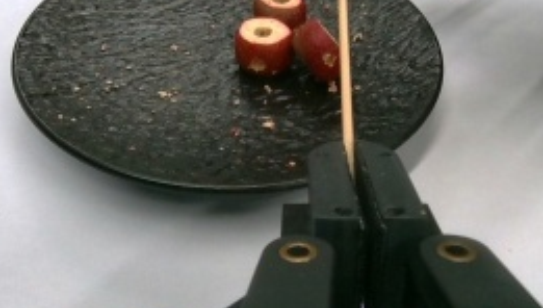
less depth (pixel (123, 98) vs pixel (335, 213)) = Pixel (335, 213)
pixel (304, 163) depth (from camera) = 178 millimeters
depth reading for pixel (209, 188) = 163 millimeters
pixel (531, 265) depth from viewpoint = 171 millimeters
